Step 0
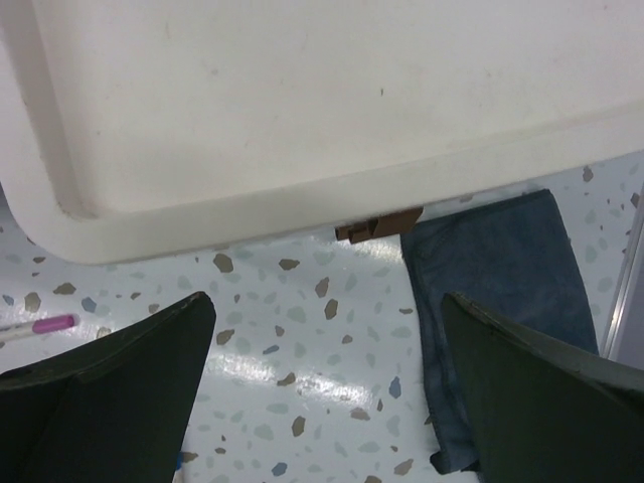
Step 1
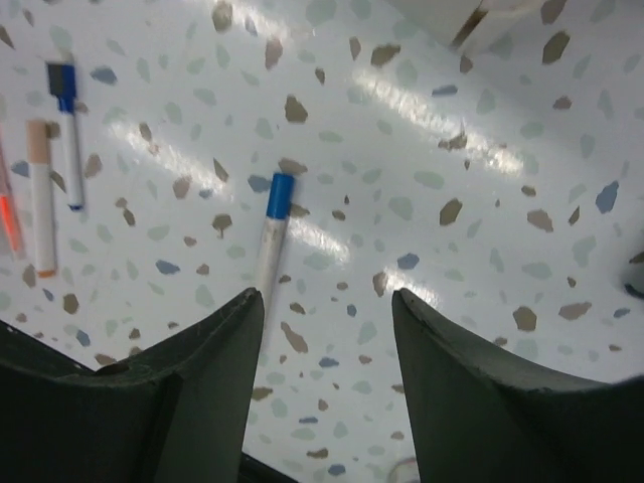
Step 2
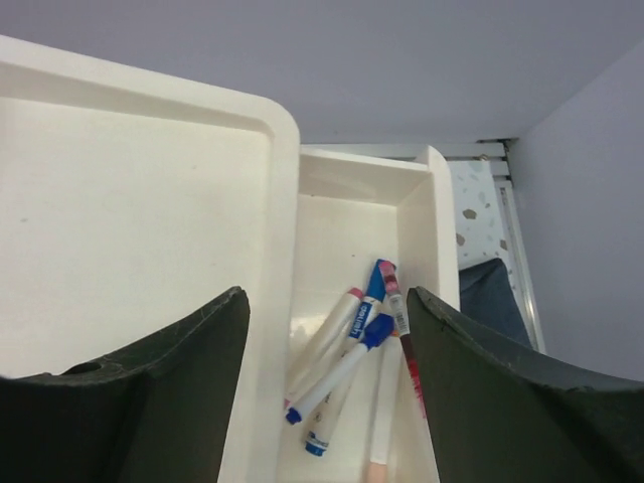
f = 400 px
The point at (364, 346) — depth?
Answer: about 28.5 centimetres
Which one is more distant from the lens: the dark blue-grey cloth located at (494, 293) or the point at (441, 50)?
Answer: the dark blue-grey cloth located at (494, 293)
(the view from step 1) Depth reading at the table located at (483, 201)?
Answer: about 27.3 centimetres
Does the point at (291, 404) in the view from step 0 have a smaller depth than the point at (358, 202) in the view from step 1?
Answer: no
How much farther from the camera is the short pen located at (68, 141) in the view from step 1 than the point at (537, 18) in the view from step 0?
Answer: 13.9 centimetres
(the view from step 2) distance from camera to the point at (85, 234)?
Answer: about 20.4 centimetres
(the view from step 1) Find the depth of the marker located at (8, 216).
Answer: about 31.3 centimetres
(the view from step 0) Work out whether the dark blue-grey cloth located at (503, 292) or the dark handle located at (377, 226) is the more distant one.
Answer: the dark blue-grey cloth
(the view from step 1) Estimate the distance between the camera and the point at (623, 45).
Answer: about 24.0 centimetres
